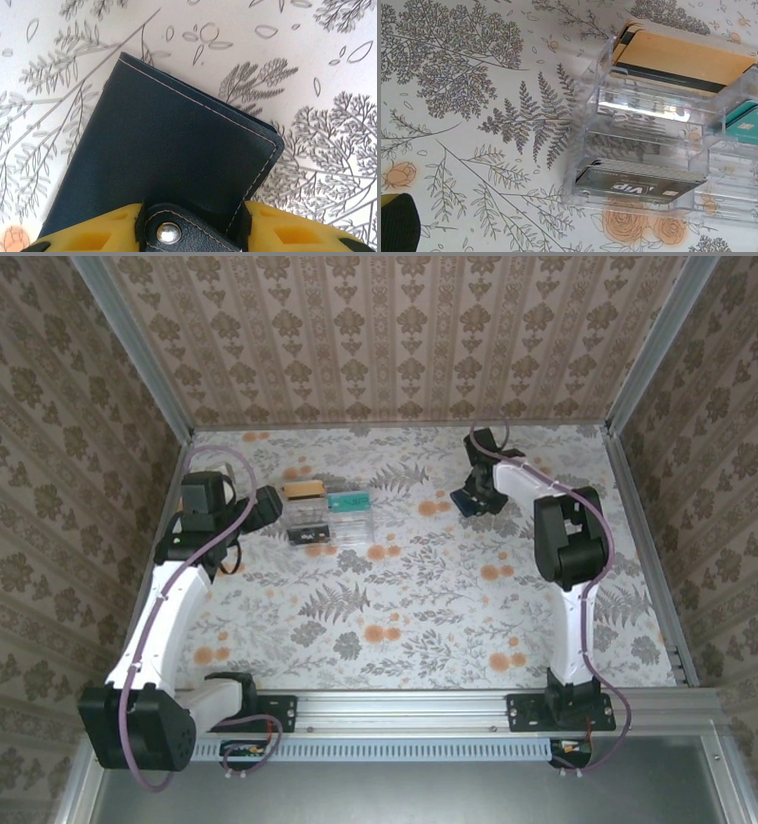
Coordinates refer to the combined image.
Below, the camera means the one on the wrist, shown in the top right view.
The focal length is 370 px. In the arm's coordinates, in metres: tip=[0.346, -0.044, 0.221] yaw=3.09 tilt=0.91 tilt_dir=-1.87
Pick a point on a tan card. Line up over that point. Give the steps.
Tan card: at (686, 59)
Going straight down, the gripper lands at: (509, 229)
Offset right in the image ≈ 0.096 m
Offset up in the image ≈ 0.101 m
Image right, in the arm's axes = (cos(yaw), sin(yaw)) = (cos(3.09), sin(3.09)) = (-0.999, 0.052)
Image up, in the arm's axes = (-sin(yaw), cos(yaw)) = (-0.052, -0.999)
Move = offset right × image right + offset up × image up = 0.096 × (-0.999, 0.052) + 0.101 × (-0.052, -0.999) = (-0.101, -0.096) m
New position = tip + move = (0.346, -0.044) + (-0.101, -0.096) = (0.245, -0.140) m
Distance to move = √((-0.101)² + (-0.096)²) = 0.139 m
Already lined up (within 0.02 m)? 0.139 ≥ 0.02, so no
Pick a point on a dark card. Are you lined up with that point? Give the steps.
Dark card: at (638, 183)
Going straight down, the gripper lands at: (509, 229)
Offset right in the image ≈ 0.087 m
Offset up in the image ≈ 0.031 m
Image right, in the arm's axes = (cos(yaw), sin(yaw)) = (cos(3.09), sin(3.09)) = (-0.999, 0.052)
Image up, in the arm's axes = (-sin(yaw), cos(yaw)) = (-0.052, -0.999)
Move = offset right × image right + offset up × image up = 0.087 × (-0.999, 0.052) + 0.031 × (-0.052, -0.999) = (-0.089, -0.026) m
New position = tip + move = (0.346, -0.044) + (-0.089, -0.026) = (0.257, -0.070) m
Distance to move = √((-0.089)² + (-0.026)²) = 0.093 m
Lined up (within 0.02 m)? 0.093 ≥ 0.02, so no
